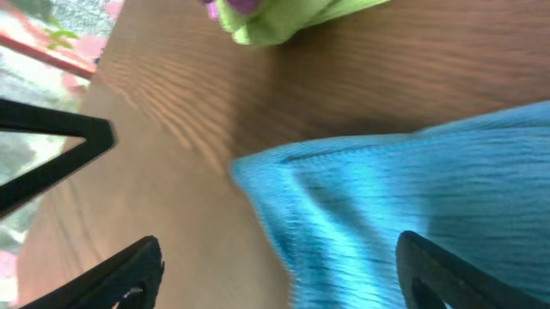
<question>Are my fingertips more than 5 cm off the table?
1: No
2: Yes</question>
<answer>2</answer>
